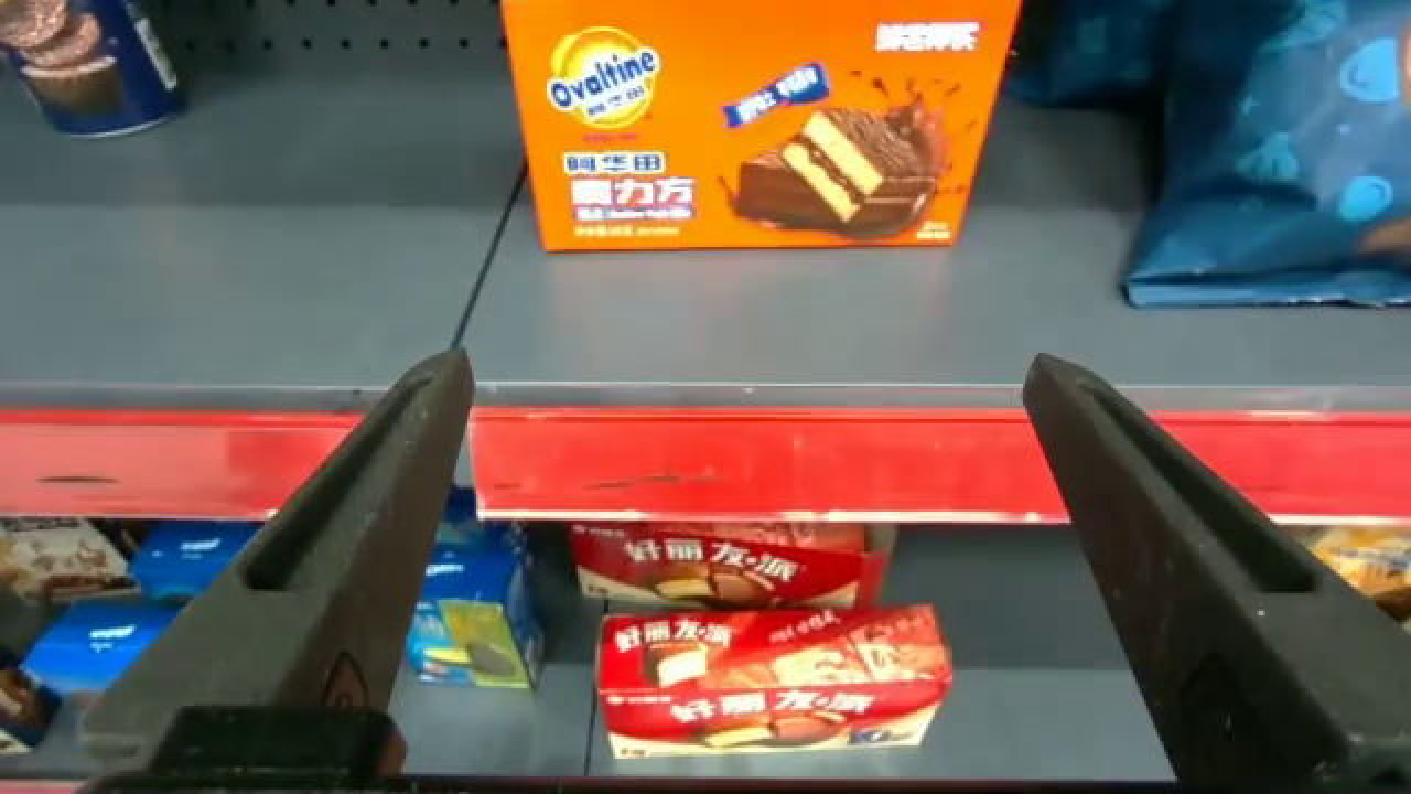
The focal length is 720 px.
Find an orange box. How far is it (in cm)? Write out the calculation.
Pixel: (761, 122)
Opposite edges: (521, 125), (988, 125)
Size in pixels = 988 - 521 = 467 px
Actual size ~ 17.9 cm
Distance from the camera = focal length * actual size / size in pixels = 720 * 17.9 / 467 = 27.6 cm
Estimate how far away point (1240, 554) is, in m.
0.083
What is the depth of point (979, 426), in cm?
24.8
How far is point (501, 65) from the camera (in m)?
0.472
